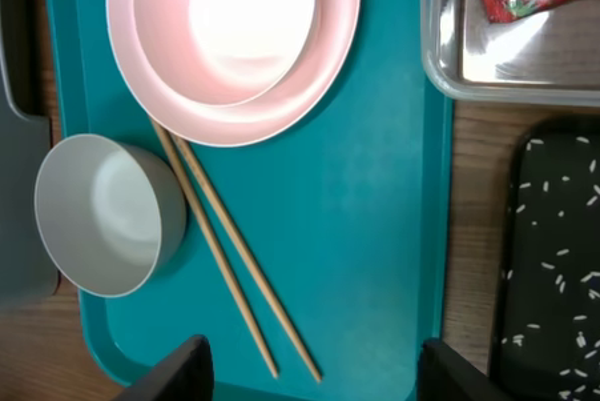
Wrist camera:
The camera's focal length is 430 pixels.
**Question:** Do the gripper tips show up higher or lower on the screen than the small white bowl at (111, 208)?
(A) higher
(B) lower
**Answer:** B

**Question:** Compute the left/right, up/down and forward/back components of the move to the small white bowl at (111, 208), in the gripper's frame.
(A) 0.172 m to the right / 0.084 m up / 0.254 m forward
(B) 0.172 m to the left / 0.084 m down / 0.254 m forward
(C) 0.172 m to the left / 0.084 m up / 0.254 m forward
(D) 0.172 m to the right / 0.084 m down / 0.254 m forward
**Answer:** B

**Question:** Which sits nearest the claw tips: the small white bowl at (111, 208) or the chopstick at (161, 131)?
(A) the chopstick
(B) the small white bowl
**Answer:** A

